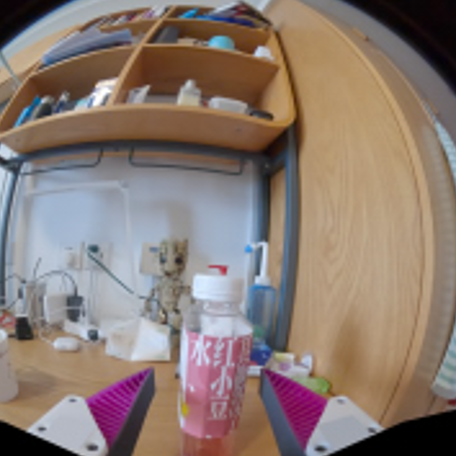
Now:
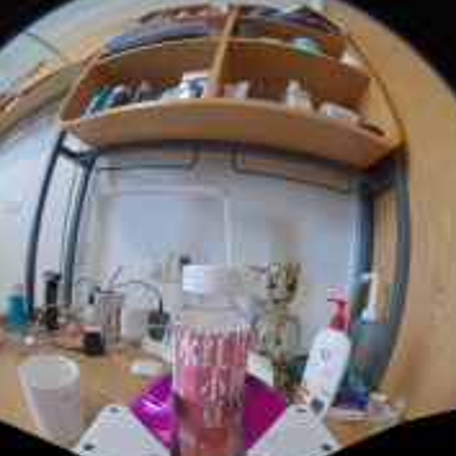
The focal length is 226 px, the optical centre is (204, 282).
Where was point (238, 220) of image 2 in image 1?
[139, 208]
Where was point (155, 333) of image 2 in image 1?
[73, 316]
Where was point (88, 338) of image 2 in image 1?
[18, 323]
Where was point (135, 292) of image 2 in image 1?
[54, 280]
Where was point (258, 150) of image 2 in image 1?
[154, 145]
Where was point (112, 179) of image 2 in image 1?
[35, 181]
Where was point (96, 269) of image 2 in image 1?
[23, 264]
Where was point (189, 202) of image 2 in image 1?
[97, 196]
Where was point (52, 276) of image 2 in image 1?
out of view
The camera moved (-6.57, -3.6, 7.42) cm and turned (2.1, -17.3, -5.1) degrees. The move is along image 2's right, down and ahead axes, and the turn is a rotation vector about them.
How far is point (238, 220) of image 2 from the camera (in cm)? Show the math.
Match in image 1: (139, 208)
Lens distortion: too large to triangulate
Depth by eye: about 55.1 cm
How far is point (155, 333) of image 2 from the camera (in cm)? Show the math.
Match in image 1: (73, 316)
Lens distortion: too large to triangulate
Depth by eye: about 49.6 cm
